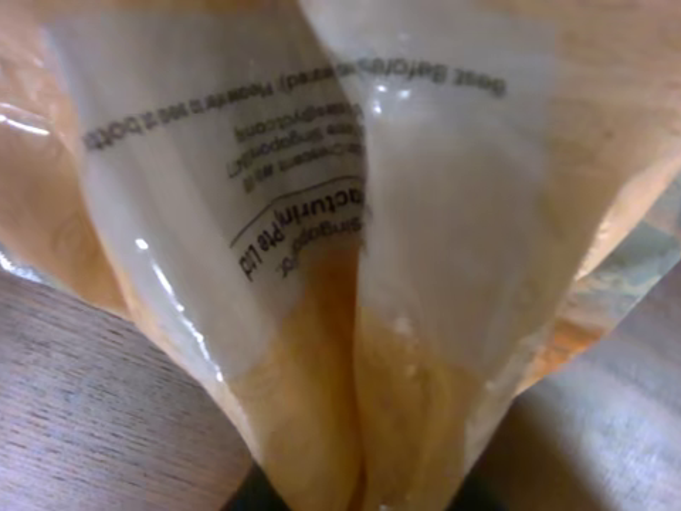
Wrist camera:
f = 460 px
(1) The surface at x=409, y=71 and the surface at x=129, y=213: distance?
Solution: About 5.1 centimeters
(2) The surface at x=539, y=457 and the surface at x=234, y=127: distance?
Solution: About 7.5 centimeters
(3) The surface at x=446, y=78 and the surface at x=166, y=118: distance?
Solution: About 4.7 centimeters
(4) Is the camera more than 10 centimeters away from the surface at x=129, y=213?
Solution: No
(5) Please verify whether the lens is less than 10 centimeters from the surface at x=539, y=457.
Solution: Yes
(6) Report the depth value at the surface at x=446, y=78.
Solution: About 7.8 centimeters
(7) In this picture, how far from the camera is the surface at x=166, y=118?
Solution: About 7.5 centimeters
